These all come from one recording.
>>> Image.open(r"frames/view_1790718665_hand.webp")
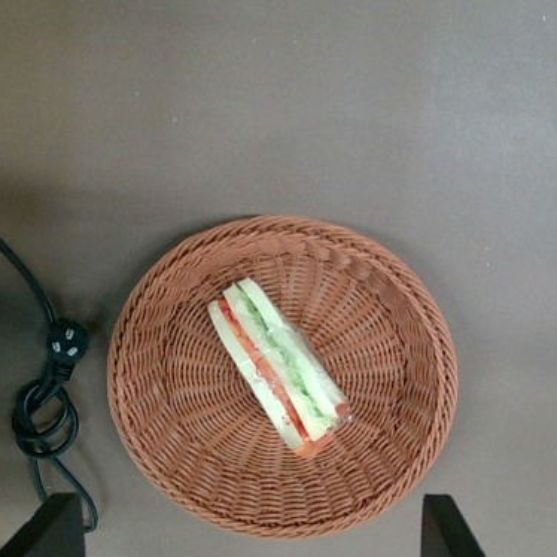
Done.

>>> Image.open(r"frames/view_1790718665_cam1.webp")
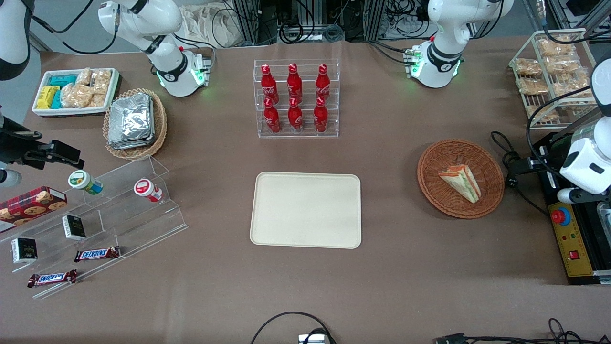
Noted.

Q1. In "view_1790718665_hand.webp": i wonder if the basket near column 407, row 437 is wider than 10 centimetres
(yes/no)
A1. yes

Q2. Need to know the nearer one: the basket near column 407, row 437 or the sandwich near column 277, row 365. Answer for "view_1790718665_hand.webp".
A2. the sandwich

